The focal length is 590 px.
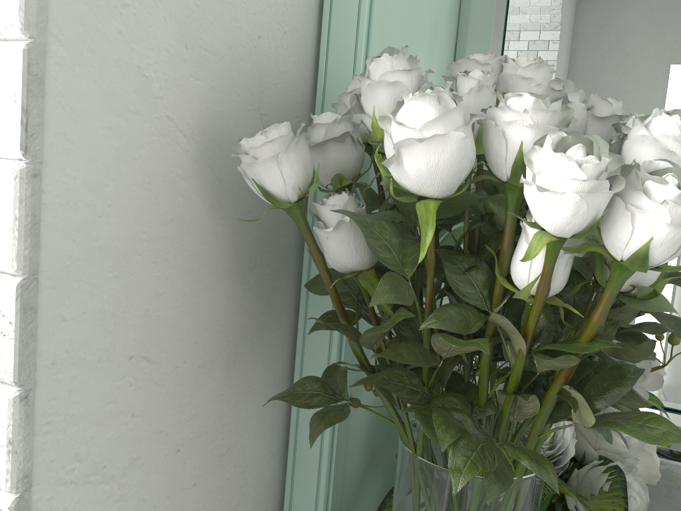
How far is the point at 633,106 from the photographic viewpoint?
918 millimetres

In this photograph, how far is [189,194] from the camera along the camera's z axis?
1.56ft

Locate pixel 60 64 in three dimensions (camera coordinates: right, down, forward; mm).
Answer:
(-165, -98, 348)

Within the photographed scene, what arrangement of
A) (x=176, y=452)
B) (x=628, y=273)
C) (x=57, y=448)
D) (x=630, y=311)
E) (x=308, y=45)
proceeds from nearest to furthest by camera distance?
(x=628, y=273), (x=57, y=448), (x=630, y=311), (x=176, y=452), (x=308, y=45)

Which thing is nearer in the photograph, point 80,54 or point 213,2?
point 80,54

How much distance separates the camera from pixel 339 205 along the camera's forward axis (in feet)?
1.48

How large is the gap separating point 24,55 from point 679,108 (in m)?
0.90

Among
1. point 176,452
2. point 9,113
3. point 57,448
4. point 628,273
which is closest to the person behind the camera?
point 9,113

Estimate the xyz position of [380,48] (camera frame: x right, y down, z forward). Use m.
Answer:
(0.05, -0.21, 0.67)

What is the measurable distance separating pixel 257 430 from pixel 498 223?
345 mm

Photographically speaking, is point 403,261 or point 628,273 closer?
point 628,273

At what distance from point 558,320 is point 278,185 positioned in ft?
0.74

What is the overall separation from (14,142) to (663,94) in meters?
0.90

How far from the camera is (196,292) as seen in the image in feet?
1.64

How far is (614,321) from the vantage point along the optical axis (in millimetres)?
416

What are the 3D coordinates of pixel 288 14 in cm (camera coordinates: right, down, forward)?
(-5, -22, 59)

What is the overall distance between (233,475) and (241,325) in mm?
156

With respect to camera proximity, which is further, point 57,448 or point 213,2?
point 213,2

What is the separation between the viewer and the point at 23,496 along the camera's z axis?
1.18ft

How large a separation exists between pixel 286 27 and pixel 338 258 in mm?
268

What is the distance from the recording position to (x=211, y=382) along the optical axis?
537 millimetres

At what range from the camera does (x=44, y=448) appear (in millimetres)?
370

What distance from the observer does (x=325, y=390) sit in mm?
509
